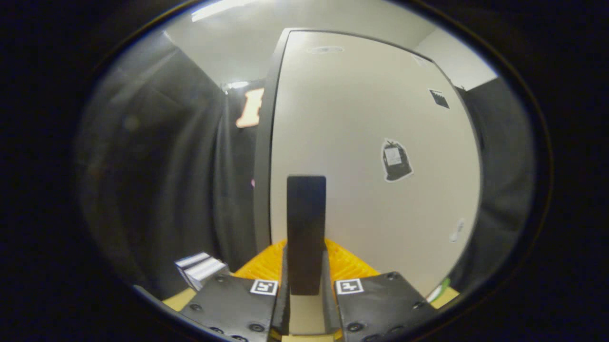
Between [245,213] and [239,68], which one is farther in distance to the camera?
[239,68]

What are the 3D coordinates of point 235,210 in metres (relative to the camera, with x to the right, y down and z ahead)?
(-0.370, 0.194, 0.710)

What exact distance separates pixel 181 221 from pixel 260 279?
0.783 metres

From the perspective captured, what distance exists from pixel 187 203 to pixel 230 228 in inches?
10.88

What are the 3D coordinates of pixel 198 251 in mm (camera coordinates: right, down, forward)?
(-598, 462, 584)

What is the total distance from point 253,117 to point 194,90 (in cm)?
43.6

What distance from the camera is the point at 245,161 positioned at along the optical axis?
72.2 centimetres

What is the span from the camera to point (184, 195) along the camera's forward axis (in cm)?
59.6

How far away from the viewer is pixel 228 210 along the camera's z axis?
72.2 cm

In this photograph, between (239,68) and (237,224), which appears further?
(239,68)

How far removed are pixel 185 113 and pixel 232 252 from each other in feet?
2.975

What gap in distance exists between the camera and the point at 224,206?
2.399ft

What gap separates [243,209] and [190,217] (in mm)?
315

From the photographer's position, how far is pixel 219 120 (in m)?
0.804

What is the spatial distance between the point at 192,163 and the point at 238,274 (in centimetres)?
84.5

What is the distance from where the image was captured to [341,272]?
0.084m

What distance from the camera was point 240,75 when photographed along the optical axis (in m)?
0.849

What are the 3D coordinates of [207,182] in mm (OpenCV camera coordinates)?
(-565, 31, 733)

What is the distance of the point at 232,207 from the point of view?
0.718 metres

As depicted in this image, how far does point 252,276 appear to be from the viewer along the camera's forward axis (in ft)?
0.247
